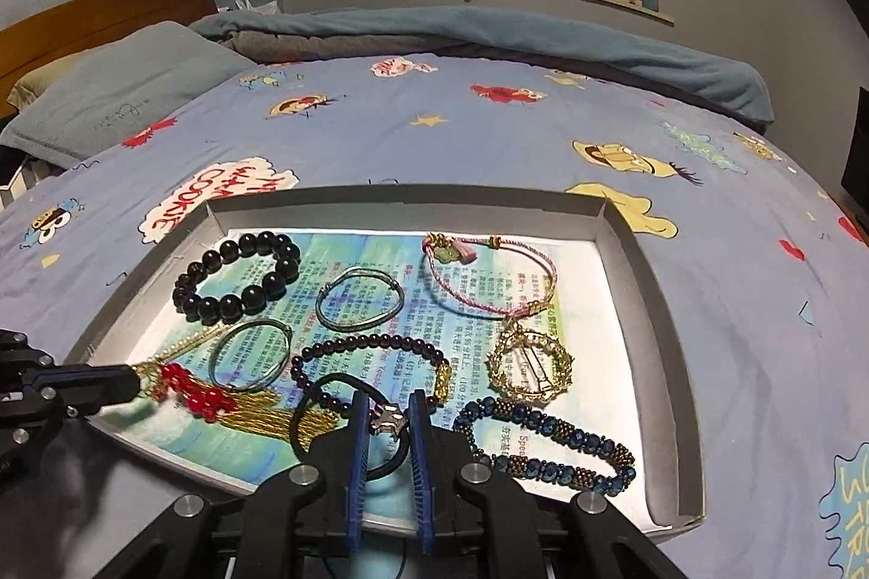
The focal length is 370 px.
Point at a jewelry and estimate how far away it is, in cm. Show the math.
Location: (351, 273)
Edge pixels: (315, 310), (400, 286)
Size in pixels = √((400 - 315)² + (310 - 286)²) = 88 px
True size ≈ 4.9 cm
Distance = focal length × true size / size in pixels = 370 × 4.9 / 88 = 20.6 cm
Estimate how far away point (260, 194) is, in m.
0.252
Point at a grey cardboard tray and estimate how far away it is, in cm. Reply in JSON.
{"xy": [384, 207], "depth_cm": 23.7}
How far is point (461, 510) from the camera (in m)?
0.071
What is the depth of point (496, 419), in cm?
14.6
